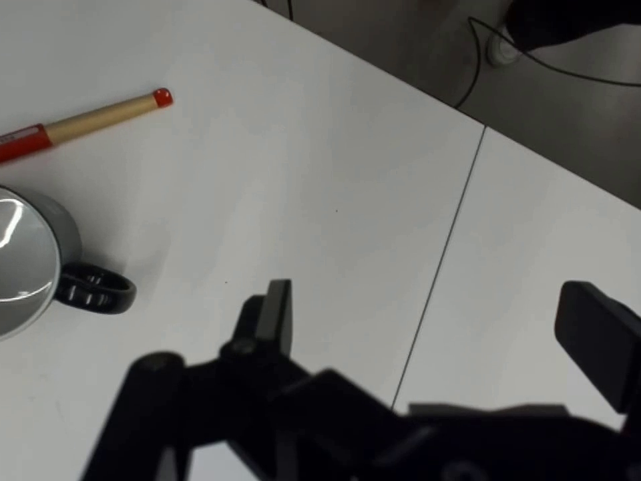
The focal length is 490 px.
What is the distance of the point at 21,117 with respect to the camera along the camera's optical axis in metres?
0.328

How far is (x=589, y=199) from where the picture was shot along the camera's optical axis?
0.492 meters

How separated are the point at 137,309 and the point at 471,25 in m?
1.303

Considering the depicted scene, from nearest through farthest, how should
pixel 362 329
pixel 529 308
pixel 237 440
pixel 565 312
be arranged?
pixel 237 440 → pixel 565 312 → pixel 362 329 → pixel 529 308

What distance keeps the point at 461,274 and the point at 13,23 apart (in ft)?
1.278

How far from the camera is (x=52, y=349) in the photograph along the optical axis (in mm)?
341

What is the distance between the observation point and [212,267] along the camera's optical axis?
0.373 m

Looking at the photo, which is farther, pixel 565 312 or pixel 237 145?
pixel 237 145

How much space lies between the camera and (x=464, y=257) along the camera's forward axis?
0.445 metres

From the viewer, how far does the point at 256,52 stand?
1.233ft

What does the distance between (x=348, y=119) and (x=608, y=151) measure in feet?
4.671

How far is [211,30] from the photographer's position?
1.196 feet

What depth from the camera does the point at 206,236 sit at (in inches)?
14.57

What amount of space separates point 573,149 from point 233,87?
1384 millimetres

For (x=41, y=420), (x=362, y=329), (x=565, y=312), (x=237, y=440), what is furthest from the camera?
(x=362, y=329)

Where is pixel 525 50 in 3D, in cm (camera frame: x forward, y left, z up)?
(129.5, -54.8, 50.7)

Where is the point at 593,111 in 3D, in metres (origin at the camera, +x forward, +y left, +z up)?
(1.481, -0.838, 0.396)

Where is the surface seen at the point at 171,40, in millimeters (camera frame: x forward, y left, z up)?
(356, 107, 144)

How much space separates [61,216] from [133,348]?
0.105 m

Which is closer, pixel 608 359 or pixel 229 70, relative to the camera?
pixel 608 359

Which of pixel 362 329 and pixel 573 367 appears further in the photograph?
pixel 573 367

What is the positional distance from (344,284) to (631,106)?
1551 millimetres

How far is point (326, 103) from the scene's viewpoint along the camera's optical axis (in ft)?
1.298
